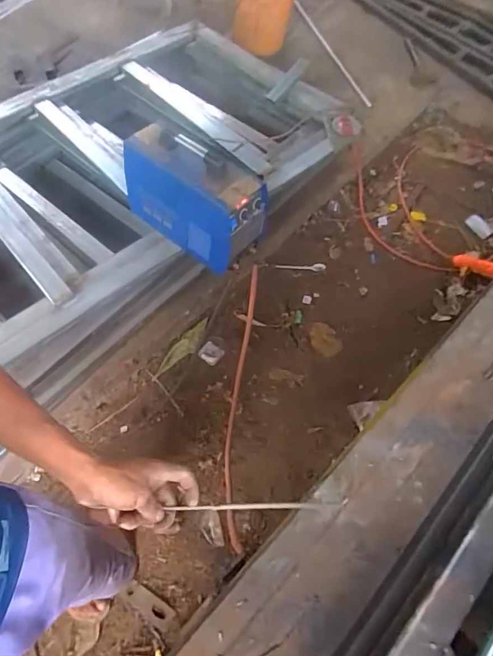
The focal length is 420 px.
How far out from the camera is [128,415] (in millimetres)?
1408

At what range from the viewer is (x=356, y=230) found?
192.7cm

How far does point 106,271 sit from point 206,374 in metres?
0.557

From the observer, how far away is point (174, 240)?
1156mm

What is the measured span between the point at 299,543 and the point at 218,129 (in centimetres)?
135.6

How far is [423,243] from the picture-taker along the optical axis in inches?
76.14

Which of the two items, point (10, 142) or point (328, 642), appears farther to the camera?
point (10, 142)

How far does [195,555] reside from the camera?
124.1 cm

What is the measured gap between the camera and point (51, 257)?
1.143 m

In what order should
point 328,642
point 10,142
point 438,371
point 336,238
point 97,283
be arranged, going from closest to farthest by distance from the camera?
point 328,642, point 438,371, point 97,283, point 10,142, point 336,238

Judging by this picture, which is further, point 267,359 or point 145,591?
point 267,359

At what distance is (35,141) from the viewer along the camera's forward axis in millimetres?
1405

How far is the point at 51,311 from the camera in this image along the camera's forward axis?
101.6 centimetres

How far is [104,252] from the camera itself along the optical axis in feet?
4.081

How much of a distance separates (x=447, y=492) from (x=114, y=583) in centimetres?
56.4

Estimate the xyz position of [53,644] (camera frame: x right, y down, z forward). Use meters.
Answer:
(-0.531, 0.862, 1.088)

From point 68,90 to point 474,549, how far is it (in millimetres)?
1707

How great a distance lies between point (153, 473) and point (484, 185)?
2156 millimetres

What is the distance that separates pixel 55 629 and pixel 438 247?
194.6 cm

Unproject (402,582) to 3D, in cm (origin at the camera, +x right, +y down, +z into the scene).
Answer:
(18.1, 30.6, 54.6)

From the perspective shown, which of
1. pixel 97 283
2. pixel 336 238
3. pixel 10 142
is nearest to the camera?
pixel 97 283

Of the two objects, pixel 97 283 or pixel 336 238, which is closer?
pixel 97 283

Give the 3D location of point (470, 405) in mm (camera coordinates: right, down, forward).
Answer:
(366, 129, 776)
